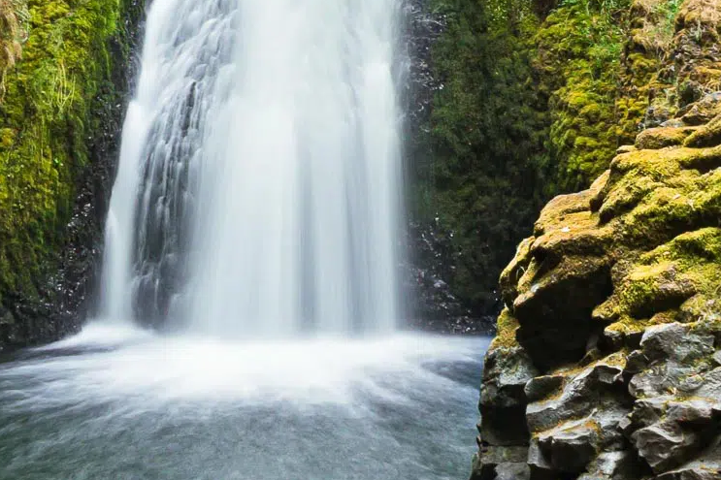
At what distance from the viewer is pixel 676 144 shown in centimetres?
407

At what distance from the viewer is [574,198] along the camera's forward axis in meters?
4.60

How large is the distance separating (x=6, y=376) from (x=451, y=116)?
239 inches

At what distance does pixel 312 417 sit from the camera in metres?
5.92

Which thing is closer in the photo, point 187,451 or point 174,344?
point 187,451

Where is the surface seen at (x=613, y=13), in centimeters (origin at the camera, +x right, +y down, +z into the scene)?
(302, -272, 877)

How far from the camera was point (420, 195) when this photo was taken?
9.50 metres

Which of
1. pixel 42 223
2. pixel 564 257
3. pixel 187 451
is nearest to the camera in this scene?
pixel 564 257

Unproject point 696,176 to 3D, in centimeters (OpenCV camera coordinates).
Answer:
(159, -31, 358)

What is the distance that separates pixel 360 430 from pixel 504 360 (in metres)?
2.15

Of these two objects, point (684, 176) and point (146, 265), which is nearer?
point (684, 176)

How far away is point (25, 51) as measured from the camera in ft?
26.5

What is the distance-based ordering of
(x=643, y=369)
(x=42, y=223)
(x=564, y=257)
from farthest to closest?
(x=42, y=223)
(x=564, y=257)
(x=643, y=369)

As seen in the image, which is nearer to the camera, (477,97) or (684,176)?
(684,176)

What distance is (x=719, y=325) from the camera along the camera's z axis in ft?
9.41

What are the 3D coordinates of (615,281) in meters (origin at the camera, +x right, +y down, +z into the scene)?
(1.13, 0.18, 3.36)

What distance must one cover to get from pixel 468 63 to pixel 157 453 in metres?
6.63

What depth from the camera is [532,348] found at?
367 cm

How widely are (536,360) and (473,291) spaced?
566cm

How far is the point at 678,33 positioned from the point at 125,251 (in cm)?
649

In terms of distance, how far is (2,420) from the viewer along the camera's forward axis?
18.6 feet

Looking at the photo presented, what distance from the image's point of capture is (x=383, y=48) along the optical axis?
1025 cm

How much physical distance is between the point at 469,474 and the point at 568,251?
2076mm
